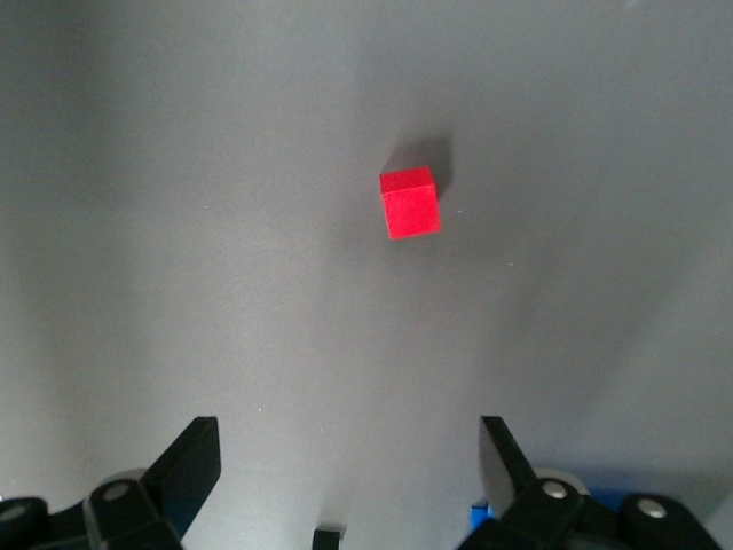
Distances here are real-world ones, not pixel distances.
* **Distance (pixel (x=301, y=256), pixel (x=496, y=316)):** 17.8 cm
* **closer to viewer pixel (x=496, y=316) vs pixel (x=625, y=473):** pixel (x=496, y=316)
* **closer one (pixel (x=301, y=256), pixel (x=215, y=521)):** pixel (x=301, y=256)
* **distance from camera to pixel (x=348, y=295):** 37.7 cm
